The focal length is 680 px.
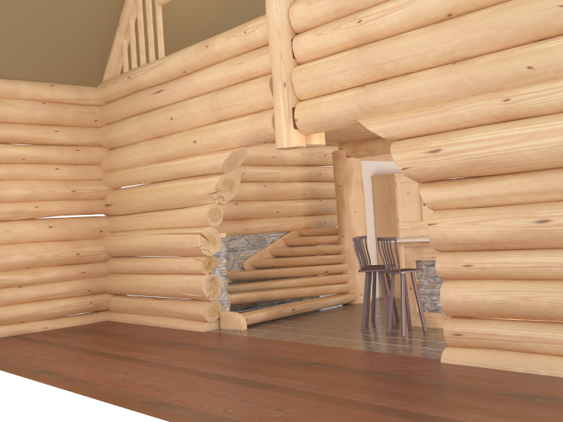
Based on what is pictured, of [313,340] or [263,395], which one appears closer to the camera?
[263,395]

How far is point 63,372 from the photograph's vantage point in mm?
8196

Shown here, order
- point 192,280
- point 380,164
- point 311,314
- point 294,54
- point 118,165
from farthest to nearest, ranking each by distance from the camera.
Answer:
point 380,164 > point 118,165 > point 311,314 > point 192,280 > point 294,54

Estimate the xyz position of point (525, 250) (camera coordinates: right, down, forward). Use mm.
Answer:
(2396, 394, 6544)

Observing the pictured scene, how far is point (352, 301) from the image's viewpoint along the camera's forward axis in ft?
41.2

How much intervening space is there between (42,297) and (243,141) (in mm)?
5000

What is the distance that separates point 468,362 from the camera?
688 cm

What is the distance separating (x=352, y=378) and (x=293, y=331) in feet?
10.5

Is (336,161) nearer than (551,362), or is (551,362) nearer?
(551,362)

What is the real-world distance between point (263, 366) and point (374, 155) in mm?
5817

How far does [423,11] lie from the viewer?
7364mm

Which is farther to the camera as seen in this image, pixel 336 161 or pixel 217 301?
pixel 336 161

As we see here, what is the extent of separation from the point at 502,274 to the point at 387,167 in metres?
7.18

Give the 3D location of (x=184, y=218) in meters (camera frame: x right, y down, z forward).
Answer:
(-1.57, 0.13, 11.02)

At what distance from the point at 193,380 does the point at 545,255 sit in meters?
3.81

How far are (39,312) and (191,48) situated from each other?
5.31m

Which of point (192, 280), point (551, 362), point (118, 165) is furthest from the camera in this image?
point (118, 165)

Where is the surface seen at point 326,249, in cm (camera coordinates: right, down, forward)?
(87, 73, 1285)

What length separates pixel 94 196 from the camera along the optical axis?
1276 cm

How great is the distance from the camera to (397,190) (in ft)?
42.4

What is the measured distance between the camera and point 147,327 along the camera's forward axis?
11438 millimetres

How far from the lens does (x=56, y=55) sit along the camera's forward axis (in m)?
12.1

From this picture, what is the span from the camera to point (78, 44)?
40.1ft
